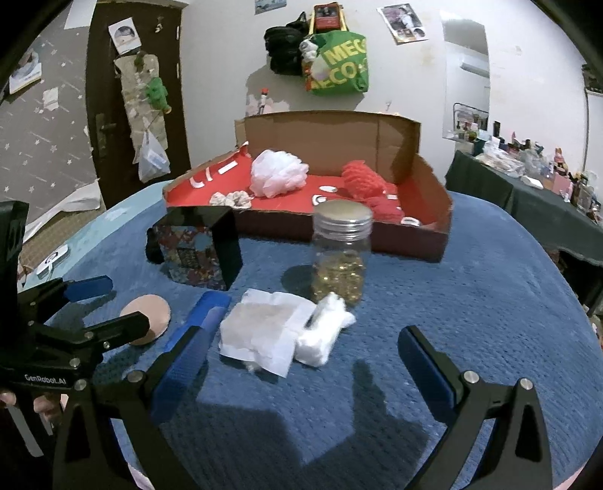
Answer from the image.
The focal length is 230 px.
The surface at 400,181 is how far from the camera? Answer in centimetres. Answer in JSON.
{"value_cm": 40.9}

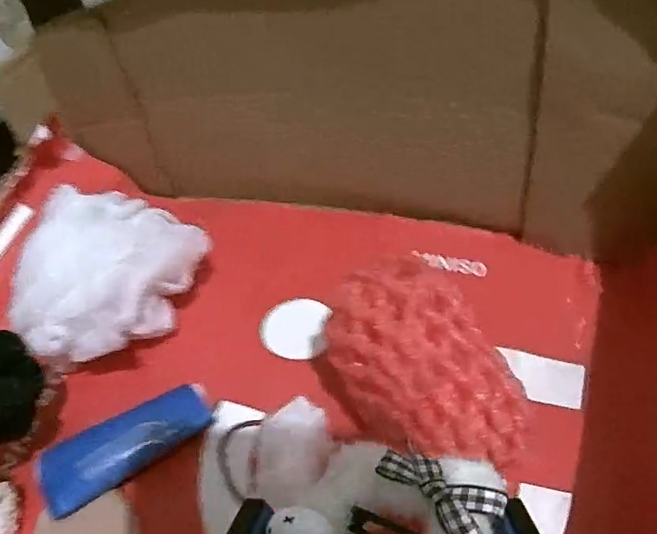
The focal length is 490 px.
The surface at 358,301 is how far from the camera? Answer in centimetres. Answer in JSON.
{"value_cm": 14.6}

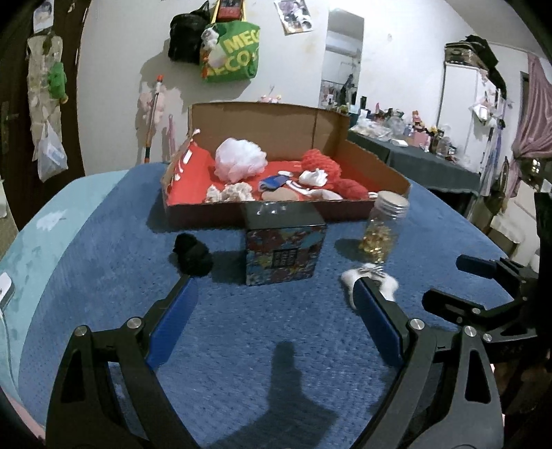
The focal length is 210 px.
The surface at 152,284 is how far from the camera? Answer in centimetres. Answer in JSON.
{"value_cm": 17.2}

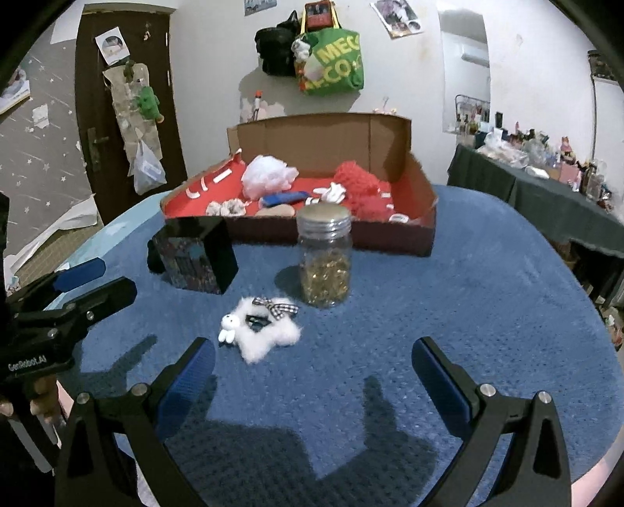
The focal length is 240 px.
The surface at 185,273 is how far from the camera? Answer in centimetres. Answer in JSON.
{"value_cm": 21.2}

